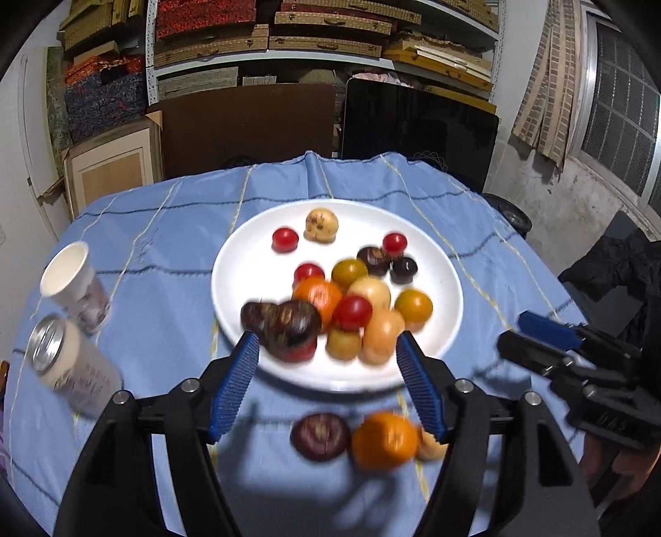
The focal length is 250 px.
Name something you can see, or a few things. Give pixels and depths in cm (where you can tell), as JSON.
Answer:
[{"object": "white plate", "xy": [231, 264], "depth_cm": 25.1}, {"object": "dark plum", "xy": [404, 269], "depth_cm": 26.5}, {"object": "paper cup", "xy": [72, 281]}, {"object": "drink can", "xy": [66, 368]}, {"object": "dark fruit", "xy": [320, 436], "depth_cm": 14.9}, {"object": "red tomato", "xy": [352, 313], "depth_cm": 18.9}]

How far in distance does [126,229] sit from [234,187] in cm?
21.0

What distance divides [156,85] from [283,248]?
119.9cm

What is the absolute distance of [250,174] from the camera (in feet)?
1.495

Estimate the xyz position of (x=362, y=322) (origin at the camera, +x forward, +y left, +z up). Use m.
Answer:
(0.191, -0.028, -0.039)

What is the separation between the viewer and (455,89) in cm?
104.5

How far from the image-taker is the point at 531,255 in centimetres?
33.8

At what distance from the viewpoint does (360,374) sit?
19.6 centimetres

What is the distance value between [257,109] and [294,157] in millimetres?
301

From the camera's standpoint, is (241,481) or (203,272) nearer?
(241,481)

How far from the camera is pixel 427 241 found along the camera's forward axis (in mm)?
298

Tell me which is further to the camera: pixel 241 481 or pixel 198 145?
pixel 198 145

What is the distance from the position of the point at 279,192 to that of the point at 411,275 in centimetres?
26.9

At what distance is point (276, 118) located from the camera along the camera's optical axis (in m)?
0.995

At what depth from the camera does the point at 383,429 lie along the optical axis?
0.139 metres

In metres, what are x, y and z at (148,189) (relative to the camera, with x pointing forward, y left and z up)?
(0.417, 0.375, 0.174)

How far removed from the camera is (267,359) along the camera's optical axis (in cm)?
17.3

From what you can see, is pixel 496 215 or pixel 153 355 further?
pixel 496 215
